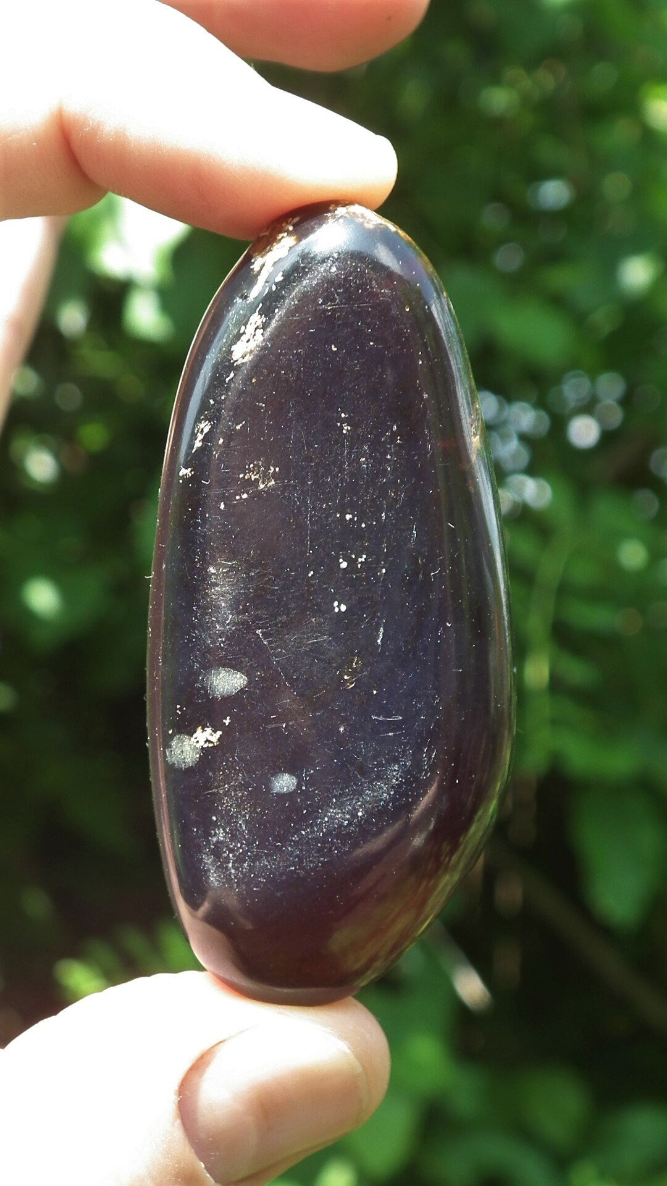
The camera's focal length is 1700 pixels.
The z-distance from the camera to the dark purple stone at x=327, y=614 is one hundred fifty-one millimetres.
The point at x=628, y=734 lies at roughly two hundred seventeen millimetres from the camera.
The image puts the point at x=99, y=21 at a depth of one hundred sixty-four millimetres.
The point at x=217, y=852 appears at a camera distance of one hundred fifty-two millimetres.
